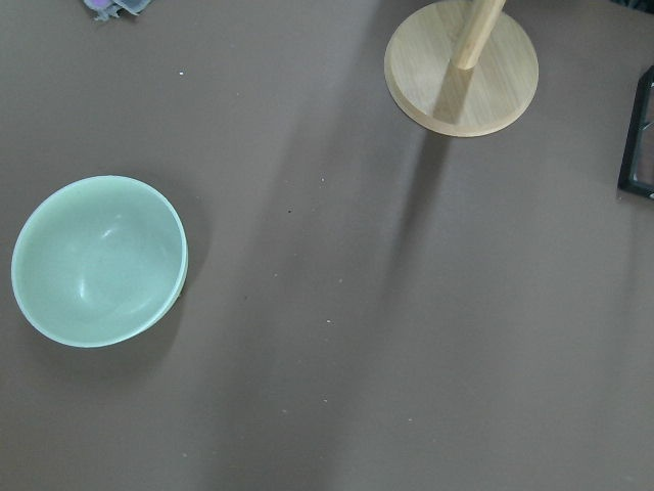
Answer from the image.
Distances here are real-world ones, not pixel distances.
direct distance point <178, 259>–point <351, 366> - 170 millimetres
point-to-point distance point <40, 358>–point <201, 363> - 138 millimetres
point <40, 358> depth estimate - 400 millimetres
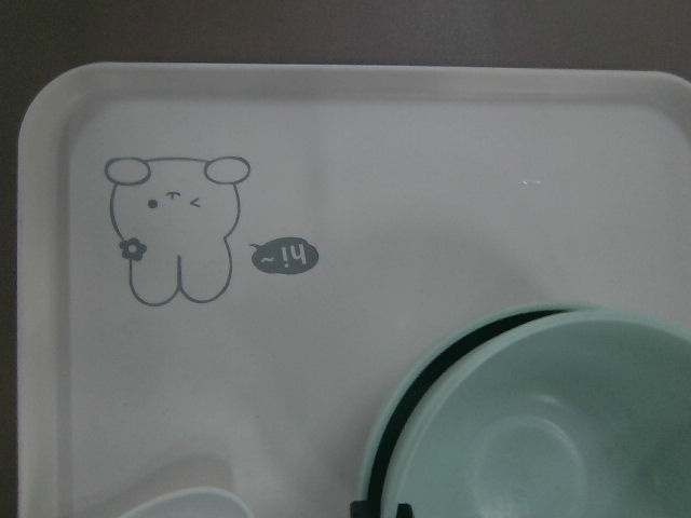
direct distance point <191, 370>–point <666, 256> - 224 millimetres
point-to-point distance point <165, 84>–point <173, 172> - 38 millimetres
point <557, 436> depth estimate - 206 millimetres
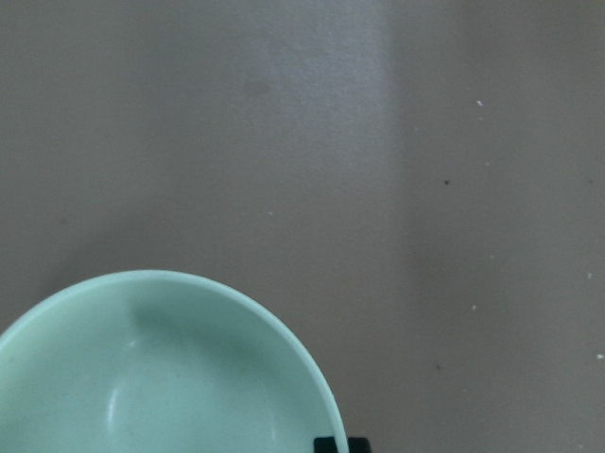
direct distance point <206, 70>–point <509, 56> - 161 millimetres
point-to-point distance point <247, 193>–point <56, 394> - 120 millimetres
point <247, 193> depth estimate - 223 millimetres
